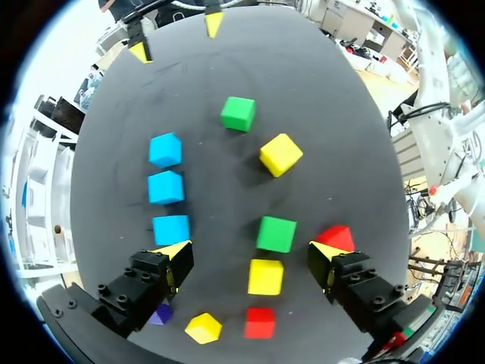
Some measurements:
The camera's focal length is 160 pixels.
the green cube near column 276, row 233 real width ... 33 millimetres
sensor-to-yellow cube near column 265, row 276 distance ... 134 millimetres
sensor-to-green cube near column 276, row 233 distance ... 141 millimetres
